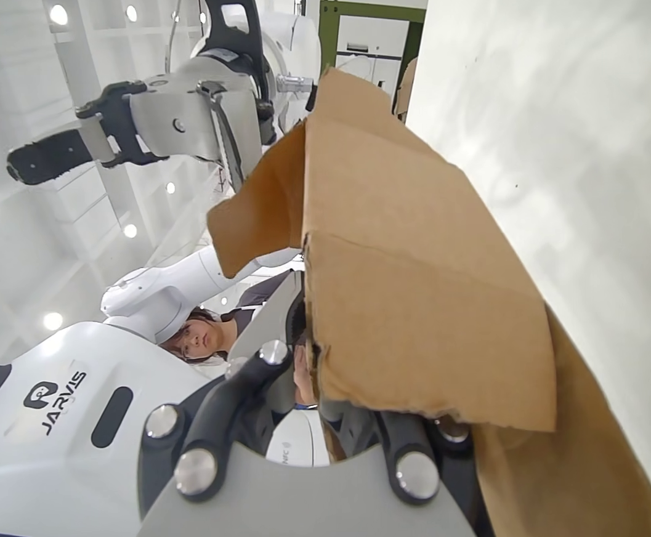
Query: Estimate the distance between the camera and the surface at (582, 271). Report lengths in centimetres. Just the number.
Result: 18.3
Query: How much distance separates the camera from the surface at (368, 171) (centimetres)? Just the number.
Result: 9.7
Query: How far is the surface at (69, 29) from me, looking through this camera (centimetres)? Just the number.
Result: 370.2
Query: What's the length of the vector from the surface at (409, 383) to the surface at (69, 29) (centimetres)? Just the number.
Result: 620.7
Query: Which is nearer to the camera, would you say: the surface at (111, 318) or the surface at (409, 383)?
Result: surface at (409, 383)
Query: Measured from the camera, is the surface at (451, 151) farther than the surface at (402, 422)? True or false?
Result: True.
